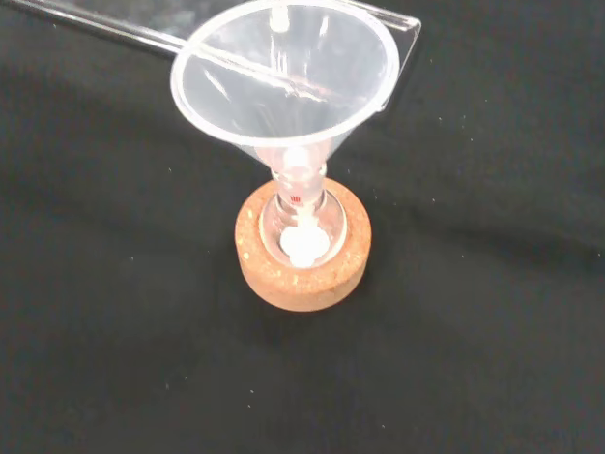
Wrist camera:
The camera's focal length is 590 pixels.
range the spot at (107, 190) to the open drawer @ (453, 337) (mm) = Not in the image
pixel of the round-bottom flask = (302, 234)
